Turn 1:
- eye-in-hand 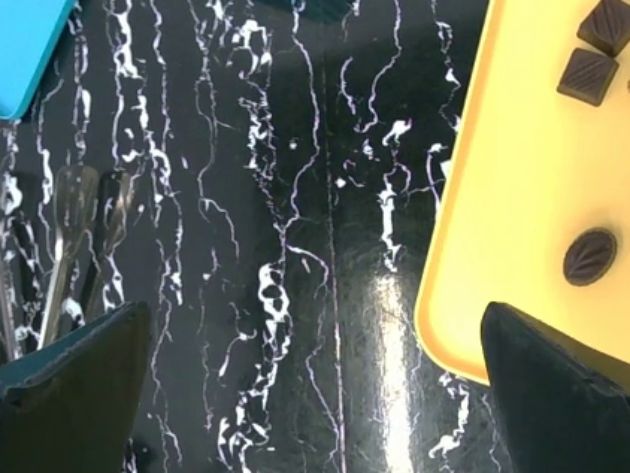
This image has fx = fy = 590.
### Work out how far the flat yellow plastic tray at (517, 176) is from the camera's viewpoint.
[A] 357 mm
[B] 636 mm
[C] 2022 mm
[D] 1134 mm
[A]

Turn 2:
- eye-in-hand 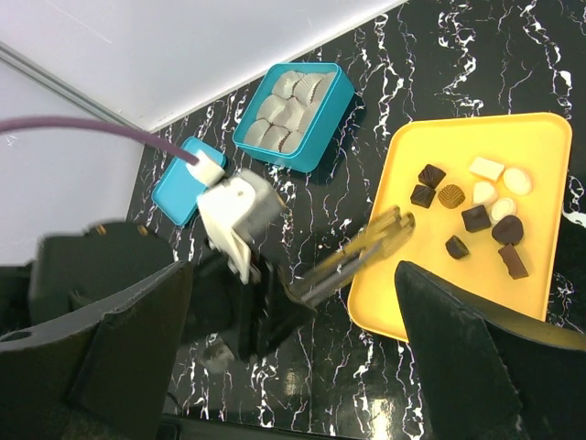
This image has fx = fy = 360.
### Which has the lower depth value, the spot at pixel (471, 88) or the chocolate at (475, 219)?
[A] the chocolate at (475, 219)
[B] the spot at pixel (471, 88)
[A]

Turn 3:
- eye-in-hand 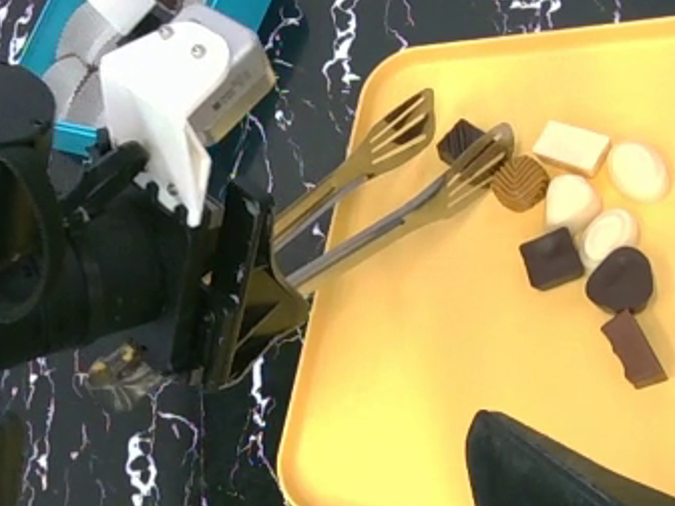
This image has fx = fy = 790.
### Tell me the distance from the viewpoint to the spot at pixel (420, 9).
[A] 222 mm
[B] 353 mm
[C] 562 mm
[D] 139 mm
[C]

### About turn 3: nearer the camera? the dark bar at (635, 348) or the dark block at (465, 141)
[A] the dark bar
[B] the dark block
[A]

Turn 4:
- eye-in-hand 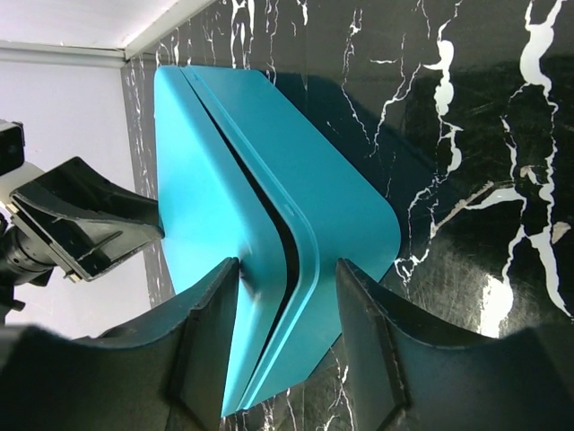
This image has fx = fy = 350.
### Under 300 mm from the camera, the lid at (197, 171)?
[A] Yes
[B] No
[A]

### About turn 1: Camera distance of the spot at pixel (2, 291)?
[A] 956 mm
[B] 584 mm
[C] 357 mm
[B]

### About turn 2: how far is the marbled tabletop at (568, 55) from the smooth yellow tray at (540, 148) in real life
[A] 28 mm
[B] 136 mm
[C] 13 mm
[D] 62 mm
[B]

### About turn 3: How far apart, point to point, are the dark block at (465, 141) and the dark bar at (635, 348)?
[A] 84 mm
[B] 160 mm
[B]

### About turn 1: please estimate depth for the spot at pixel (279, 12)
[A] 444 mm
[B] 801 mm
[A]

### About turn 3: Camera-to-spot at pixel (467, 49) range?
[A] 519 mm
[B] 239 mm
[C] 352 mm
[A]

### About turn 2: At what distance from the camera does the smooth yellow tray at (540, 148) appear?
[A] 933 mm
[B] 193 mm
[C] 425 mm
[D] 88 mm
[C]

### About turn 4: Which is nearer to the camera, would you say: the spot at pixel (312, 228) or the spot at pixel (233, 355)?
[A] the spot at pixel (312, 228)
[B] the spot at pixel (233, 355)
[A]

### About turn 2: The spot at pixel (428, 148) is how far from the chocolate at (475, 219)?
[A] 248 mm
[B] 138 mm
[B]

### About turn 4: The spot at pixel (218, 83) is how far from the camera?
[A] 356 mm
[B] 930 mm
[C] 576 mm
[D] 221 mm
[D]

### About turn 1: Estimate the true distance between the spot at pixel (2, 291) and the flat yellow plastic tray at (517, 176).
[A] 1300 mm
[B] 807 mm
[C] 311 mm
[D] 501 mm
[D]

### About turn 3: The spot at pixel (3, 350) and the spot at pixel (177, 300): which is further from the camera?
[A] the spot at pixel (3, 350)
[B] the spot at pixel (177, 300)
[B]

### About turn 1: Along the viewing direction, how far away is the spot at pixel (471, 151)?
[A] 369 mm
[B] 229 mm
[A]

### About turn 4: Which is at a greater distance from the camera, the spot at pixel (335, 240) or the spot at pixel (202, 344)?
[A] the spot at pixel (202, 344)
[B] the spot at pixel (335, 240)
[B]

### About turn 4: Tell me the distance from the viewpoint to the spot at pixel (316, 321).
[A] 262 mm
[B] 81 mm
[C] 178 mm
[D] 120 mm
[C]

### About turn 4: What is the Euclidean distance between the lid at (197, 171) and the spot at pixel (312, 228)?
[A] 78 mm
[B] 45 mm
[A]

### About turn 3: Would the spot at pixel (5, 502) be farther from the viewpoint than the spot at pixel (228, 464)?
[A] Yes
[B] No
[B]

